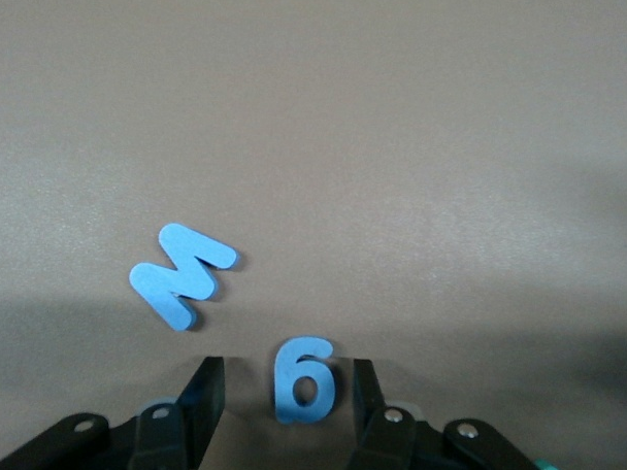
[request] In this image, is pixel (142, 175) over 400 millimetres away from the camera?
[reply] no
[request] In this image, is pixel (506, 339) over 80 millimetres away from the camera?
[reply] yes
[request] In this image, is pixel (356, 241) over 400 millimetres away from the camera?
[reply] no
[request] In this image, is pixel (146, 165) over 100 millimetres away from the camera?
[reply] yes
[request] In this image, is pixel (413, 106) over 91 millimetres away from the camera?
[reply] yes
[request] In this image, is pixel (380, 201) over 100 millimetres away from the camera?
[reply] yes
